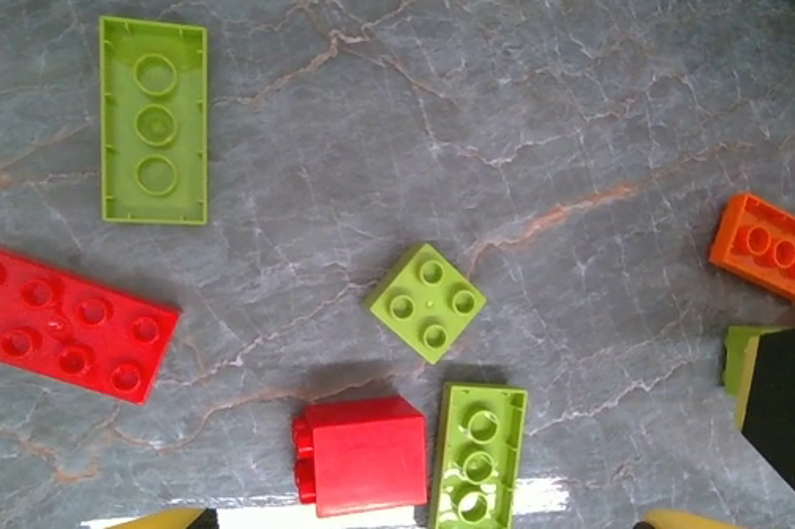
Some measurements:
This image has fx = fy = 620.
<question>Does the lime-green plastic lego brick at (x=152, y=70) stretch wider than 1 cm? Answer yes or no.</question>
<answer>yes</answer>
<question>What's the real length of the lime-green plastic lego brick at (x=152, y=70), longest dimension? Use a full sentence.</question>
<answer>In the real world, the longest dimension of the lime-green plastic lego brick at (x=152, y=70) is about 6.3 cm.</answer>
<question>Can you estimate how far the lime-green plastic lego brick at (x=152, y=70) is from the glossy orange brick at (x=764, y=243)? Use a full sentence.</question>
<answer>The glossy orange brick at (x=764, y=243) and the lime-green plastic lego brick at (x=152, y=70) sit about 25.2 cm from each other.</answer>
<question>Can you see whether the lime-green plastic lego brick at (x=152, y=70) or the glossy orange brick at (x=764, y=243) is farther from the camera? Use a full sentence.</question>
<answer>Comparing the lime-green plastic lego brick at (x=152, y=70) with the glossy orange brick at (x=764, y=243), the object at greater depth is the glossy orange brick.</answer>
